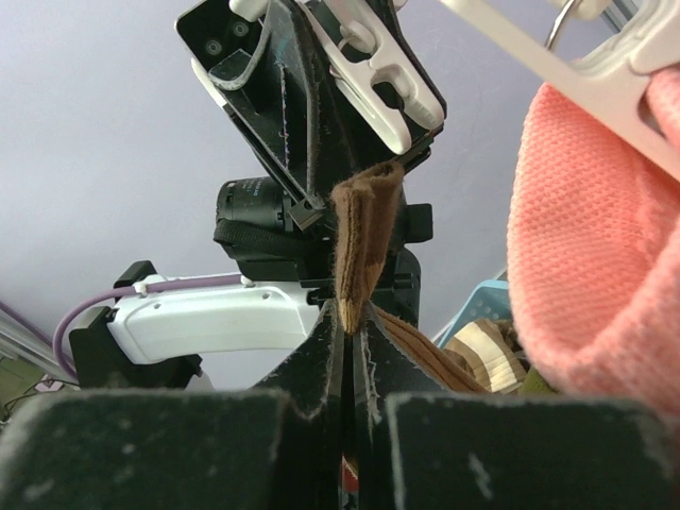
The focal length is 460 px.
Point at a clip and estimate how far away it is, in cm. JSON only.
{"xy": [387, 66], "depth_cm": 14.3}
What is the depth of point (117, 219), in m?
0.728
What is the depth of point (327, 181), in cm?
18.0
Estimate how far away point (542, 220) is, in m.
0.140
